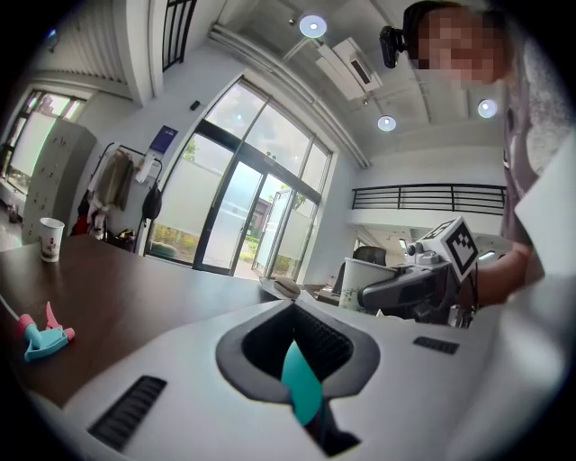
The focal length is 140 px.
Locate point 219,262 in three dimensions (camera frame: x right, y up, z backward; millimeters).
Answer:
(-1442, -632, -2523)

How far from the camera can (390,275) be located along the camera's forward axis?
14.0 cm

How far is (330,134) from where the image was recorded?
3.60 m

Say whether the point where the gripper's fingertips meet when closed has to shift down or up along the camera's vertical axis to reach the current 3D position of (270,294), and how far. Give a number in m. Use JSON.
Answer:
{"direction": "down", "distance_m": 0.224}

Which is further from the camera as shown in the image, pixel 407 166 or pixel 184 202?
pixel 407 166

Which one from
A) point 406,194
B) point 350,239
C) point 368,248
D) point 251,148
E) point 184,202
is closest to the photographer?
point 368,248

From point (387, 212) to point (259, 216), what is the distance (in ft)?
11.55

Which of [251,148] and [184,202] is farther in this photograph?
[251,148]

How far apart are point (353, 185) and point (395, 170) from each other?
1.51 m

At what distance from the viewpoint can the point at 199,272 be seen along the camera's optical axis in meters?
0.51

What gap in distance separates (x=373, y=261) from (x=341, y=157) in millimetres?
4182

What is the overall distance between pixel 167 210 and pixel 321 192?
3.79 meters

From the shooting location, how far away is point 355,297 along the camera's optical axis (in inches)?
6.04

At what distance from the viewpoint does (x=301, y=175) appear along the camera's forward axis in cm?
349.8

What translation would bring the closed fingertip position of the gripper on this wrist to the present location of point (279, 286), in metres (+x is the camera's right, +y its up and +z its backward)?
(-0.064, -0.223, -0.534)

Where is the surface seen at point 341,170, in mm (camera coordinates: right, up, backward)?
(1660, 1981, -4074)

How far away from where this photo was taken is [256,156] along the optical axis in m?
2.66

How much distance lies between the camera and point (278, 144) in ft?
9.92

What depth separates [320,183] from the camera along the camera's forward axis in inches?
157.11

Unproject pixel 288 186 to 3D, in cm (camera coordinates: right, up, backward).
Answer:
(-5.7, 114.9, -341.2)

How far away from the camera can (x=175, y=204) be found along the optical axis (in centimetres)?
196.1

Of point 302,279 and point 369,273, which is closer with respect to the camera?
point 369,273

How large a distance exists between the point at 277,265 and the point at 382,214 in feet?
10.68

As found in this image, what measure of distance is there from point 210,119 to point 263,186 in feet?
6.08

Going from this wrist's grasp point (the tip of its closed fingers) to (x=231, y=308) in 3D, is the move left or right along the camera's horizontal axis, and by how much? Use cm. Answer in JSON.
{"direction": "left", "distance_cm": 18.1}

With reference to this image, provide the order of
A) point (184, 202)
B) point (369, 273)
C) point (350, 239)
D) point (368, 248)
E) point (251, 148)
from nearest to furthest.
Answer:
point (369, 273), point (368, 248), point (184, 202), point (251, 148), point (350, 239)

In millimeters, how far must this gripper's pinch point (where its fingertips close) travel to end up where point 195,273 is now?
569
